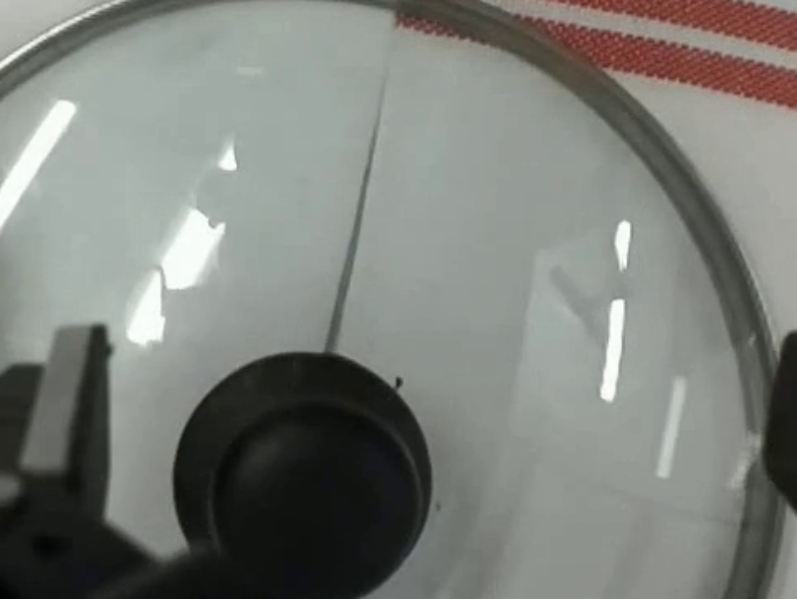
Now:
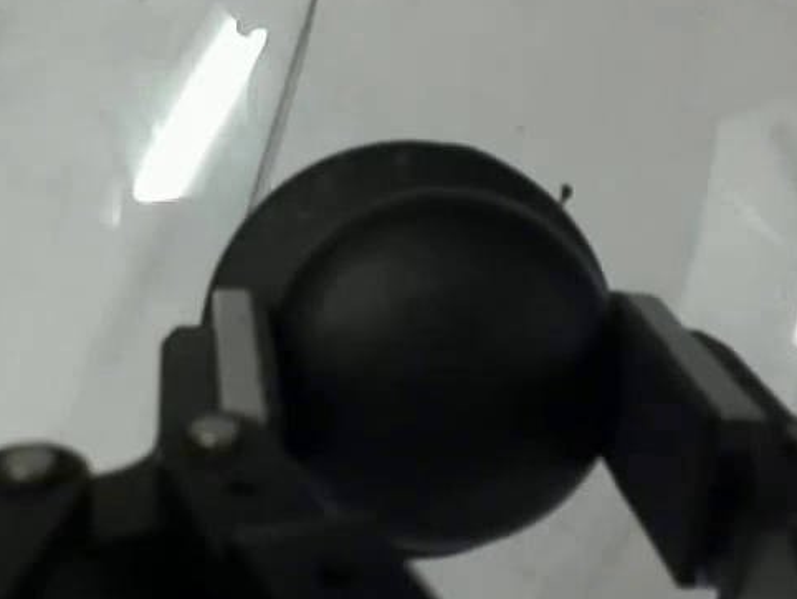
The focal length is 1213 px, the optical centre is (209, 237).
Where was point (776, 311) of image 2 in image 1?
out of view
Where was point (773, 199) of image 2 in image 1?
out of view
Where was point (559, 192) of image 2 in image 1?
hidden
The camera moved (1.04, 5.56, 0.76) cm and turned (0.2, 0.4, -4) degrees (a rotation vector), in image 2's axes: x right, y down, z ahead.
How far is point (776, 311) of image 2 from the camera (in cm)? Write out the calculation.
In image 1: out of view, so can't triangulate
Estimated depth: about 31.1 cm
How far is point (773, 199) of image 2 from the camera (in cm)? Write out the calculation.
In image 1: out of view, so can't triangulate
Estimated depth: about 30.9 cm
